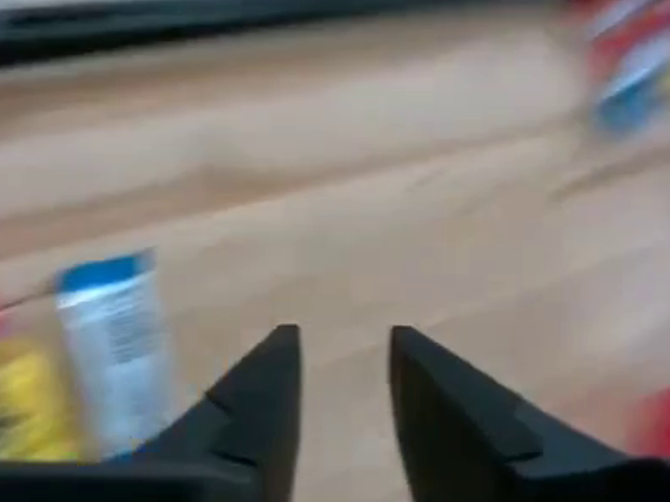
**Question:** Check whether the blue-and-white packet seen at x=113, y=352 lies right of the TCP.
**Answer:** No.

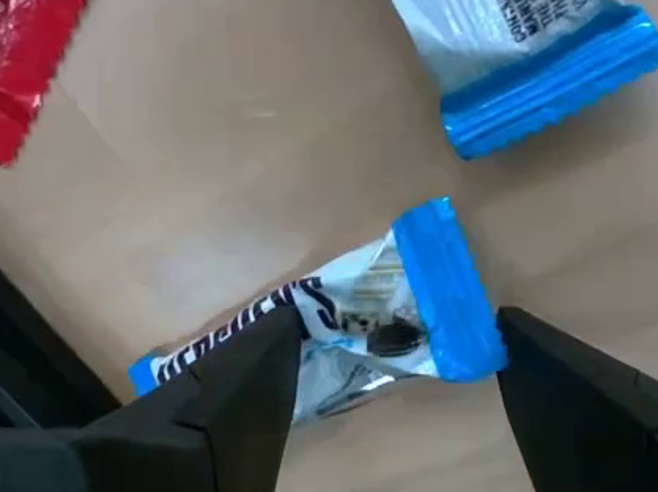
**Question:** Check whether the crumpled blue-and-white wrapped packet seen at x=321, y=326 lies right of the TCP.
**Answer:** No.

